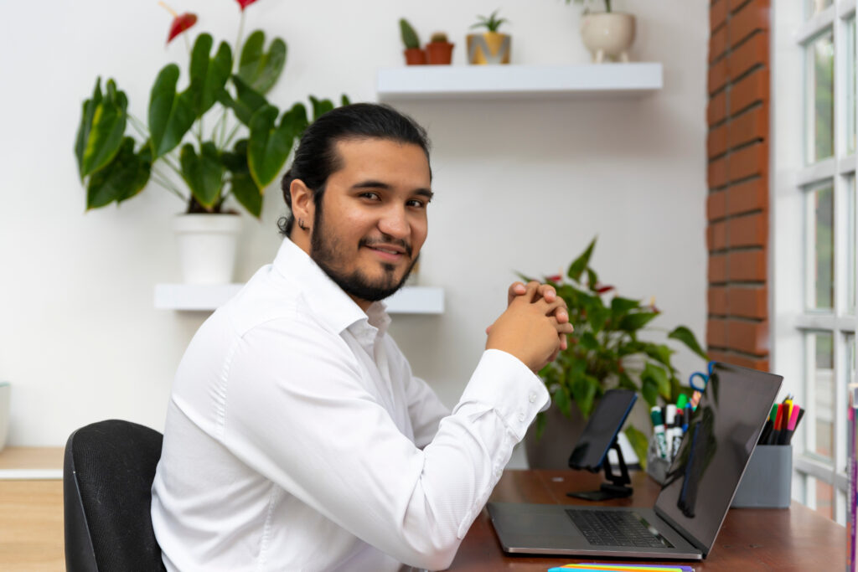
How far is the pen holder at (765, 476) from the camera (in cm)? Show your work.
Edges: (761, 444), (761, 508)
Real size across the view: about 11.1 cm
Size in pixels = 508 - 444 = 64 px
Focal length: about 840 px
Depth = focal length * real size / size in pixels = 840 * 11.1 / 64 = 145.7 cm
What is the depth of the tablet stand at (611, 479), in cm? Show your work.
Edges: (618, 441), (568, 497)
Real size across the view: about 14.2 cm
Size in pixels = sqrt((618 - 568)^2 + (497 - 441)^2) = 75 px
Depth = focal length * real size / size in pixels = 840 * 14.2 / 75 = 159.0 cm
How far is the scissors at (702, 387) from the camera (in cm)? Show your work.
Edges: (712, 360), (692, 409)
Real size across the view: about 10.3 cm
Size in pixels = sqrt((712 - 692)^2 + (409 - 360)^2) = 53 px
Depth = focal length * real size / size in pixels = 840 * 10.3 / 53 = 163.2 cm
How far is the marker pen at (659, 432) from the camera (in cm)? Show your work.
Edges: (656, 406), (662, 459)
Real size across the view: about 10.4 cm
Size in pixels = sqrt((662 - 656)^2 + (459 - 406)^2) = 53 px
Depth = focal length * real size / size in pixels = 840 * 10.4 / 53 = 164.8 cm
